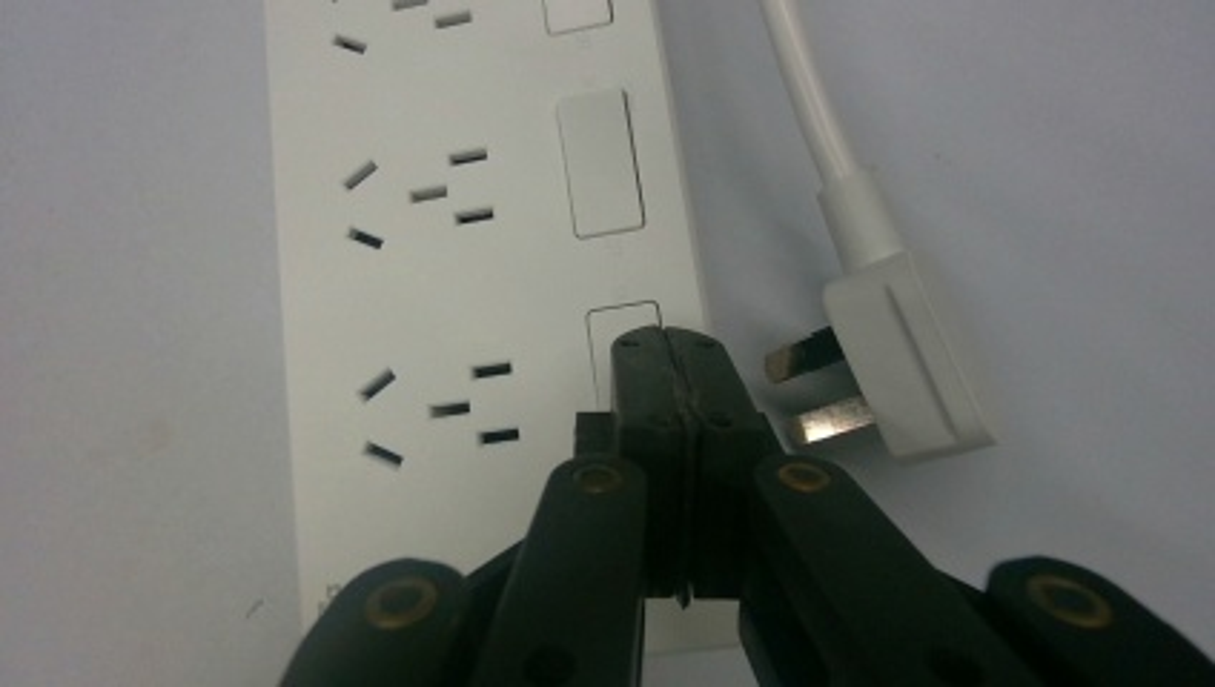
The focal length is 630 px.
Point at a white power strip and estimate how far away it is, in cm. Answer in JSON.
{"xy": [488, 230], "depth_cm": 12.4}
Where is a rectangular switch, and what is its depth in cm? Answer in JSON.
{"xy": [591, 115], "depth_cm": 12.4}
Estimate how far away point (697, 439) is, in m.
0.076
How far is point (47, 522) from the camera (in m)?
0.154
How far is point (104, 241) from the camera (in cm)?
16.4
